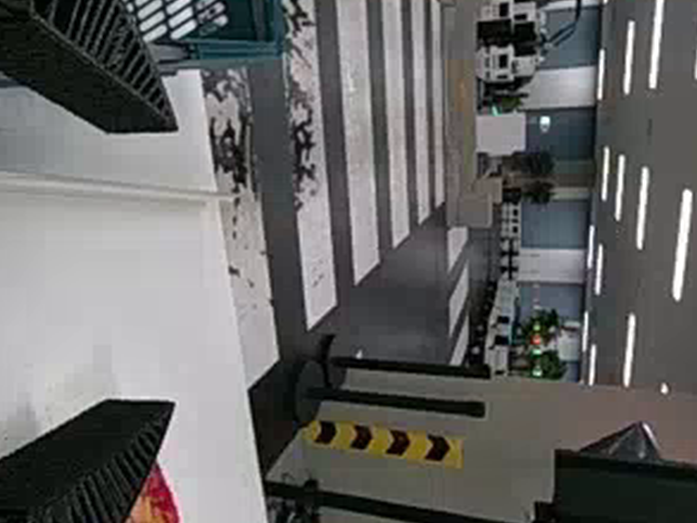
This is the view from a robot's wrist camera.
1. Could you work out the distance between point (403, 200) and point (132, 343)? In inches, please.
160.2in
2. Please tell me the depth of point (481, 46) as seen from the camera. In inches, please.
326.4in
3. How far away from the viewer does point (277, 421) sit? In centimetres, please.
234.8cm
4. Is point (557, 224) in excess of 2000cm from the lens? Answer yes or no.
No
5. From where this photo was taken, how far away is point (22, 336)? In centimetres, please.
36.4cm
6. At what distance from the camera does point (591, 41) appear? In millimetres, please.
12515mm
